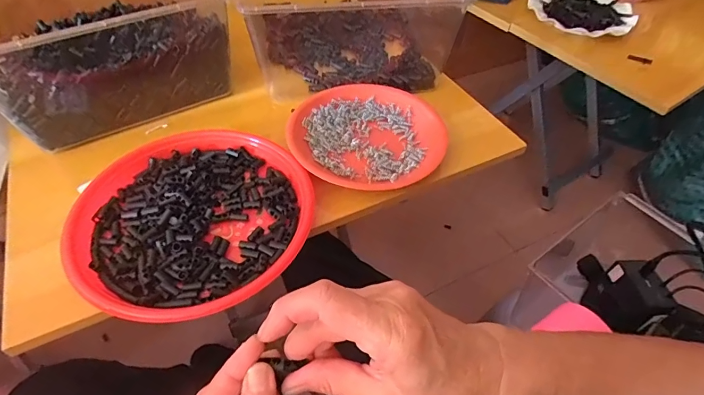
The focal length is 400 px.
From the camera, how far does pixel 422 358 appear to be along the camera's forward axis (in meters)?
0.210

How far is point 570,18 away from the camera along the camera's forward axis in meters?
0.706

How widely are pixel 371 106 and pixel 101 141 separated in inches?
13.69

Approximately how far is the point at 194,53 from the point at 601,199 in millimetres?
1033

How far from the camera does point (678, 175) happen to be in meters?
0.872

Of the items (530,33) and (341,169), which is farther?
(530,33)

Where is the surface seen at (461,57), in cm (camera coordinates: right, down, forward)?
(40.4, -51.6, 148.8)

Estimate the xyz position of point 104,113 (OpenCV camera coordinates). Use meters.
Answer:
(-0.305, -0.104, 0.498)

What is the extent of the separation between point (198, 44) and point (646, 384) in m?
0.550

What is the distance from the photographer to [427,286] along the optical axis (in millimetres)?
1077

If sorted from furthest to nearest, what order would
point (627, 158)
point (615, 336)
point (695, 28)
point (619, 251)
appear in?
1. point (627, 158)
2. point (619, 251)
3. point (695, 28)
4. point (615, 336)

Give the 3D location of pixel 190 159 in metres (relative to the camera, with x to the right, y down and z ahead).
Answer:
(-0.190, -0.045, 0.475)

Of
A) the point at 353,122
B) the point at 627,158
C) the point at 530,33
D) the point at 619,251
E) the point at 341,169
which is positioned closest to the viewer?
the point at 341,169

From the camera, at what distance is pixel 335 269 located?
0.582m

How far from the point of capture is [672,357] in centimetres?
28.0

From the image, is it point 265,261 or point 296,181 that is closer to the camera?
point 265,261

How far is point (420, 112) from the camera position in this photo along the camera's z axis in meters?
0.542

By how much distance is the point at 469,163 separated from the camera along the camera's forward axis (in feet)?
1.668

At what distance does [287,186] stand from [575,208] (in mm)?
893

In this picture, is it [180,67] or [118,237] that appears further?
[180,67]

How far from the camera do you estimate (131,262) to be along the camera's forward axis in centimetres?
39.1

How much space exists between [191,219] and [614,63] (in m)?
0.802

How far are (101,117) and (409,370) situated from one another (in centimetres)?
48.4
